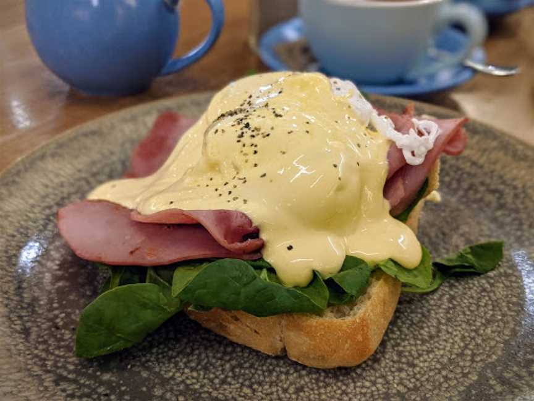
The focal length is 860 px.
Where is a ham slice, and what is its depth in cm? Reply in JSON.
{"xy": [146, 239], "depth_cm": 33.0}
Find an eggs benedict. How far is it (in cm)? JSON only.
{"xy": [271, 221], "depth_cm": 31.5}
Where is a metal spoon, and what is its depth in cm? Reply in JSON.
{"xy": [492, 68], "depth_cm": 50.8}
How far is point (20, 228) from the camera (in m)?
0.36
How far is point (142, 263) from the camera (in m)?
0.32
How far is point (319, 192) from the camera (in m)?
0.32
